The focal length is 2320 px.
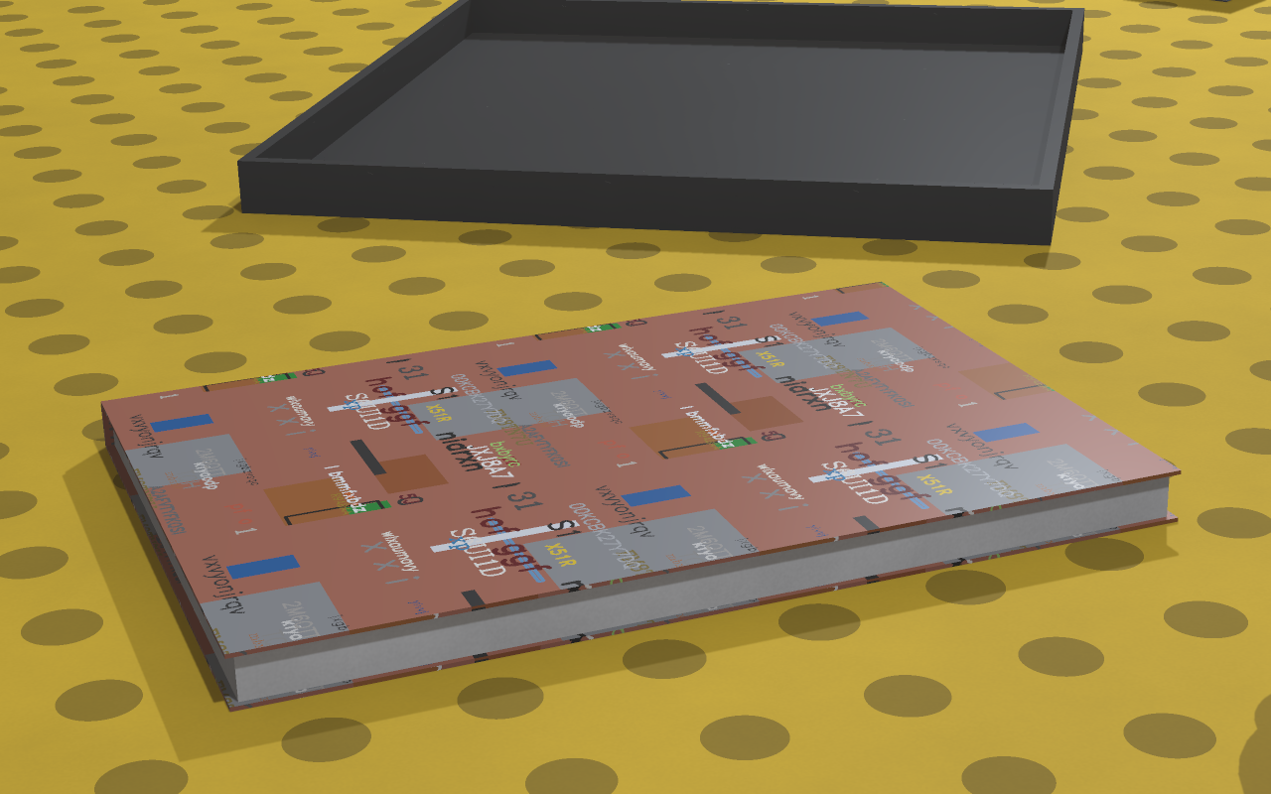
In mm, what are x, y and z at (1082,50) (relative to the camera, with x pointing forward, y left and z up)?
(958, -185, 144)

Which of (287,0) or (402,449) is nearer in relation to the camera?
(402,449)

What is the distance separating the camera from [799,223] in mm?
728

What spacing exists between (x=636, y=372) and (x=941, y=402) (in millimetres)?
78

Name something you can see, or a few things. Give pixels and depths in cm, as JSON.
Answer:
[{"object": "book", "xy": [602, 484], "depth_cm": 51.9}]

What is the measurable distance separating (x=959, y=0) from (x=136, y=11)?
0.38 metres

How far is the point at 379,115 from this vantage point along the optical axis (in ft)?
2.87

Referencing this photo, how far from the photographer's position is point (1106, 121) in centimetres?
85.0

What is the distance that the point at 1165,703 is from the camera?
44.5 cm

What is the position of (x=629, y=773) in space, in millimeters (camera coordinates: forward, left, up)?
(426, 1, -69)

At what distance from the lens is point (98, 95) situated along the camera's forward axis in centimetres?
92.7

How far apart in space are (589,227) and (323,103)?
141 mm

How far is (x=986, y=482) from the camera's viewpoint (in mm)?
514

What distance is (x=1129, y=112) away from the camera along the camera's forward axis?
86.1 centimetres

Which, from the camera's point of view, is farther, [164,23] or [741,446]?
[164,23]

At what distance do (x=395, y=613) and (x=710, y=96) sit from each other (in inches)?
18.16

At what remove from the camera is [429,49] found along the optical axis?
37.19 inches

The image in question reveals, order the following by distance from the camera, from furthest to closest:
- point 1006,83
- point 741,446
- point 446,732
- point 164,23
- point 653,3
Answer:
point 164,23 → point 653,3 → point 1006,83 → point 741,446 → point 446,732
